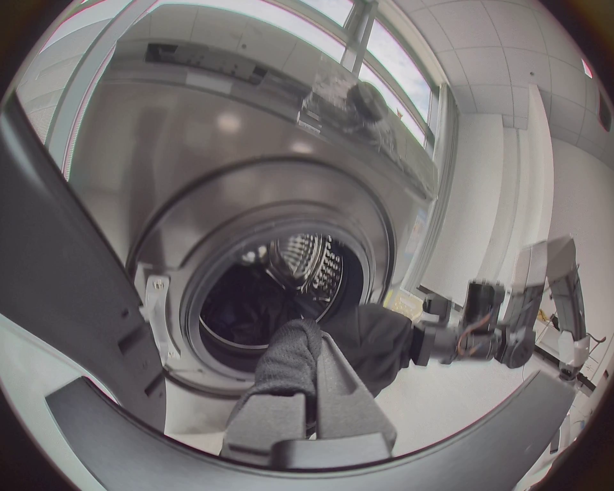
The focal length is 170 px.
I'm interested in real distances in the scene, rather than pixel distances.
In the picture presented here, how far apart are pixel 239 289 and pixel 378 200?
15.64 inches

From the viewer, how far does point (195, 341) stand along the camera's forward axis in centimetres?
17.0

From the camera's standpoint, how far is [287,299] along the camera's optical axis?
417mm

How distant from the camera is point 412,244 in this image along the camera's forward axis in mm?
347

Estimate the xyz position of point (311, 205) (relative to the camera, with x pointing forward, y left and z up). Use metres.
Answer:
(0.194, -0.005, 0.047)

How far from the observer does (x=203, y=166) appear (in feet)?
0.398

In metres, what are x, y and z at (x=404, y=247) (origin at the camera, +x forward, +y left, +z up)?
(0.329, -0.210, -0.005)

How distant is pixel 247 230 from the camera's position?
165mm

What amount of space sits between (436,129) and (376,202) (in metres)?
2.374

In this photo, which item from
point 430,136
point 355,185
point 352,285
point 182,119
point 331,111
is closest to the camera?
point 182,119

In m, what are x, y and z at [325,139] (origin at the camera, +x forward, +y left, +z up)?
(0.163, -0.021, 0.116)

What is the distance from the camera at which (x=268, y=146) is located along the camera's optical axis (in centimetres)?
14.2

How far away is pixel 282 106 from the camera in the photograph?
0.424 feet

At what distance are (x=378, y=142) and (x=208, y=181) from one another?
21.1 cm

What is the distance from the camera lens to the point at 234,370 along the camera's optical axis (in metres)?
0.227

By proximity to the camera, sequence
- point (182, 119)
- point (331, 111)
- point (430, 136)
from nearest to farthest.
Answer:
1. point (182, 119)
2. point (331, 111)
3. point (430, 136)

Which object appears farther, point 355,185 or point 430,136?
point 430,136

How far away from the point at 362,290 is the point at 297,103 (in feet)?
1.014

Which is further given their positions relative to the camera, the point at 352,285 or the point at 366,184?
the point at 352,285

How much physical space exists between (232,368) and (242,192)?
0.917 ft

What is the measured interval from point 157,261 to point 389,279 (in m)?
0.400

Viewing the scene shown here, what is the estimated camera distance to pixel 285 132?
0.468 ft
